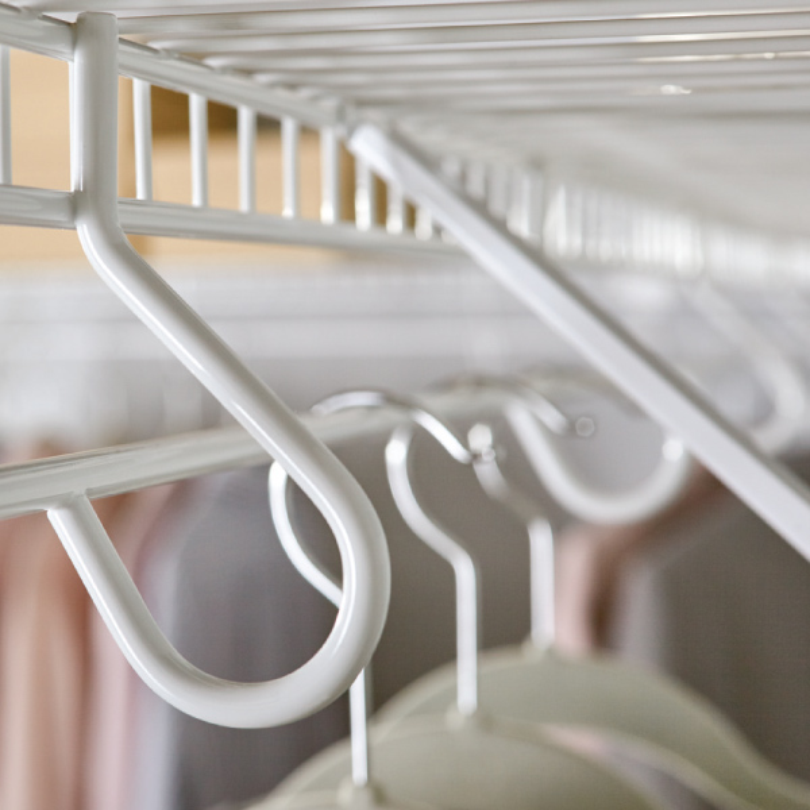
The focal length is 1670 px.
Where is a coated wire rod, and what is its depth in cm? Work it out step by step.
Location: (142, 138)
Opposite edges: (139, 78), (145, 199)
Apparent size = √((145 - 139)² + (199 - 78)²) = 121 px
Physical size ≈ 2.4 cm
Distance from the camera = focal length × physical size / apparent size = 1670 × 2.4 / 121 = 33.1 cm
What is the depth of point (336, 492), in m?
0.287
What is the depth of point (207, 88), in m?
0.338
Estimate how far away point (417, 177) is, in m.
0.408
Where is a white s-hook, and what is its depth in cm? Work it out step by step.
Location: (243, 408)
Opposite edges: (76, 24), (297, 716)
Apparent size = √((297 - 76)² + (716 - 24)²) = 726 px
Physical size ≈ 12.6 cm
Distance from the camera = focal length × physical size / apparent size = 1670 × 12.6 / 726 = 29.0 cm
